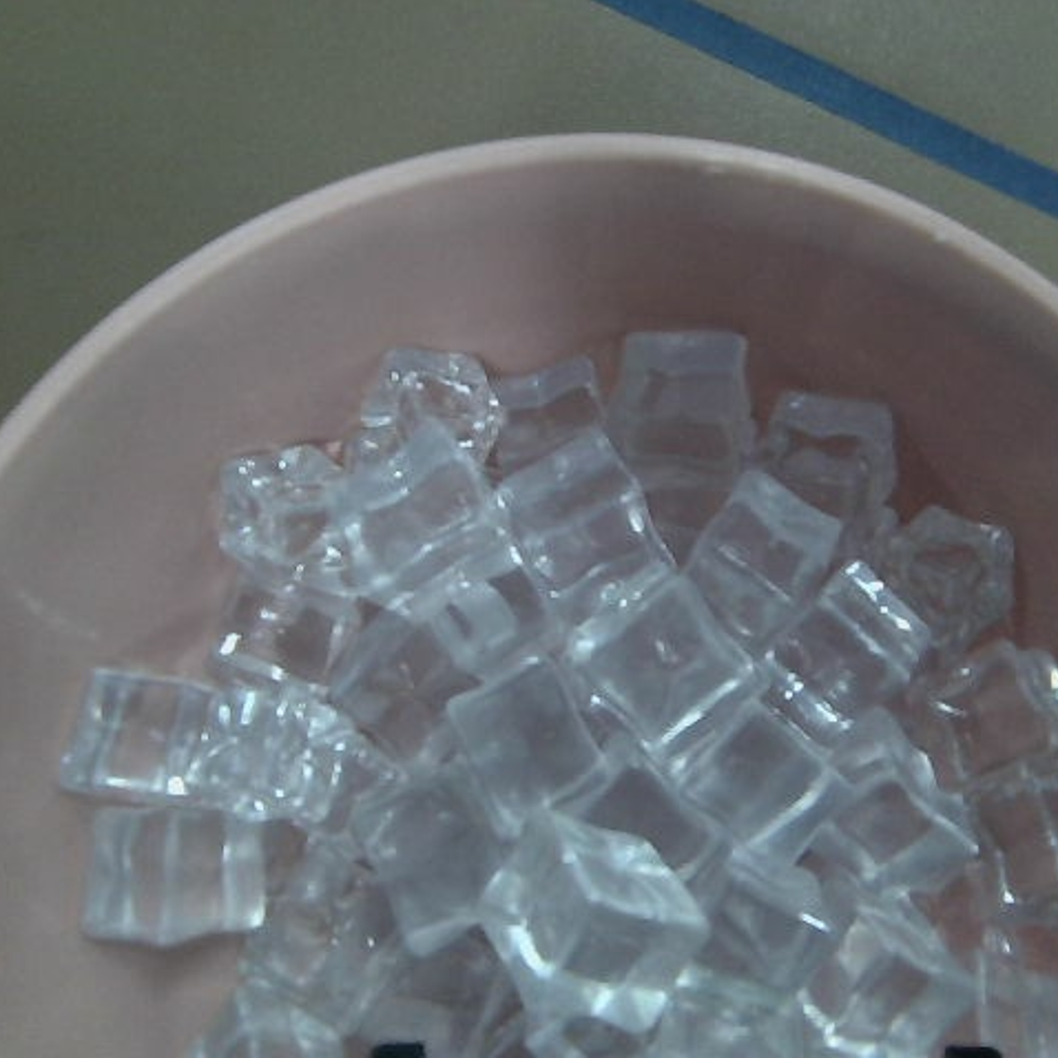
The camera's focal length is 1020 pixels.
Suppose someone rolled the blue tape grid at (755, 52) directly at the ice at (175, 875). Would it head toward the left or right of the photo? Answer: Left
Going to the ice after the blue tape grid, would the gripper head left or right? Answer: Left
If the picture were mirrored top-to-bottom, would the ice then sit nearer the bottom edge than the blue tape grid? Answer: No
